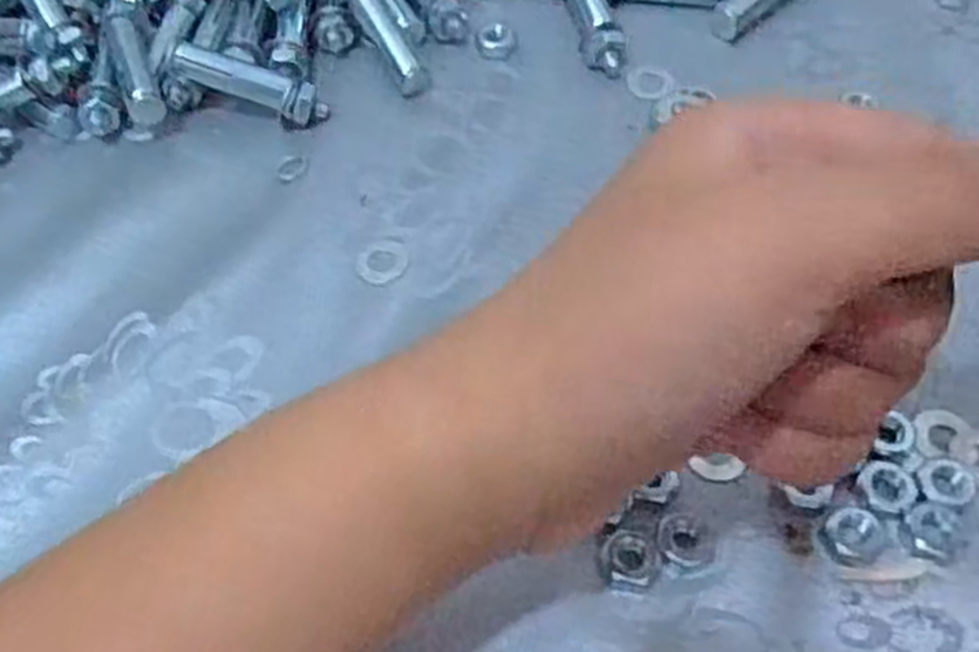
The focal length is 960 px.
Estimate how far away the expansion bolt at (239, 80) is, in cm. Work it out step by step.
Endpoints: (172, 50), (328, 114)
True size ≈ 5.7 cm
Size in the image = sqrt((328 - 172)^2 + (114 - 50)^2) = 169 px
Distance = focal length * true size / size in the image = 960 * 5.7 / 169 = 32.4 cm
